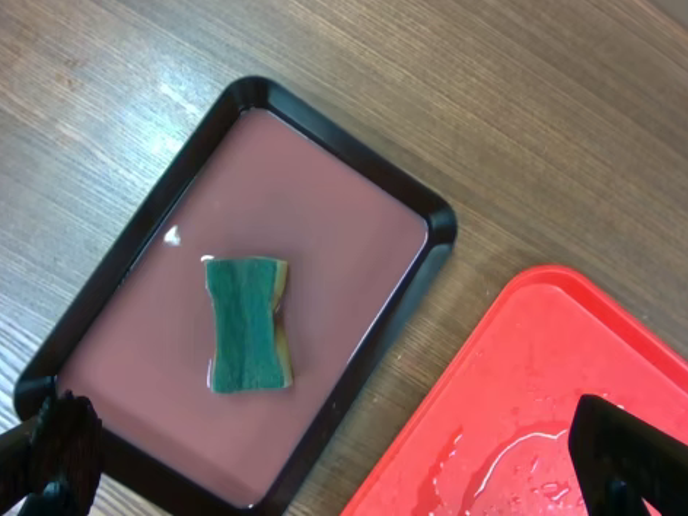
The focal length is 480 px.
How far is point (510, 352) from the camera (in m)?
0.367
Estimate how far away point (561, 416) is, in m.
0.370
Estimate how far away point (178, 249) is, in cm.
34.0
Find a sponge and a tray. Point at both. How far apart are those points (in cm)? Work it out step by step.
Sponge: pixel (245, 282), depth ≈ 32.1 cm
Tray: pixel (475, 459), depth ≈ 36.0 cm
Difference in the image plane ≈ 21.8 cm
Depth difference = 36.0 - 32.1 = 3.9 cm
Total distance = sqrt(difference in the image plane^2 + depth difference^2) = sqrt(21.8^2 + 3.9^2) = 22.1 cm
